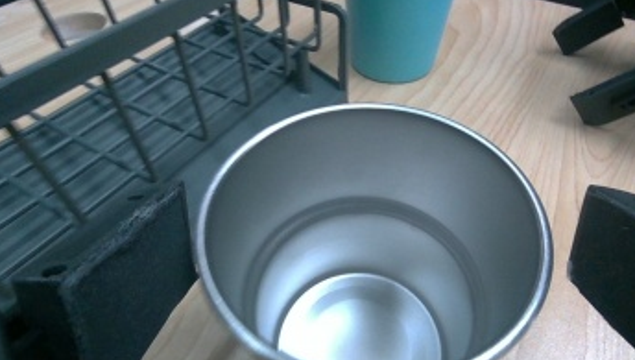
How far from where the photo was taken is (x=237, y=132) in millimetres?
206

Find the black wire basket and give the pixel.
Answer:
(137, 122)

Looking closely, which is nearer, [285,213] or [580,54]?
[285,213]

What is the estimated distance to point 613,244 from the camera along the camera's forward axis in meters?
0.07

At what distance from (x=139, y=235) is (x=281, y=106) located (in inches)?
6.22

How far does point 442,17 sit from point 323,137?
16.3 cm

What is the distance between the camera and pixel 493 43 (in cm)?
29.8

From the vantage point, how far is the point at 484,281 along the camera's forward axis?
0.11 m

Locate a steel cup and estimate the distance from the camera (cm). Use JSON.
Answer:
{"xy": [368, 242], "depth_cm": 14.7}

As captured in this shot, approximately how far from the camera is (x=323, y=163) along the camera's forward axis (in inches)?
5.03

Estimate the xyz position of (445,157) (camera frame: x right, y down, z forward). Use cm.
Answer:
(3.8, -0.7, 11.7)

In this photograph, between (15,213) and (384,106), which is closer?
(384,106)

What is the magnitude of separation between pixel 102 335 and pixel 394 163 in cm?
9.1

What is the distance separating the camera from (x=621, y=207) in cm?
7.2

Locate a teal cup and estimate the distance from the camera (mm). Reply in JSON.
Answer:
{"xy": [399, 15], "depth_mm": 230}

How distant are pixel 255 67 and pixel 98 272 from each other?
0.608 feet

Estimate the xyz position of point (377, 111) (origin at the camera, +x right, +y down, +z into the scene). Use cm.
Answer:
(1.8, -2.0, 11.8)

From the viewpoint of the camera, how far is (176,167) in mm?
186

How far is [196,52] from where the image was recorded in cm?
23.1

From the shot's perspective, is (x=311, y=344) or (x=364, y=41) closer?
(x=311, y=344)
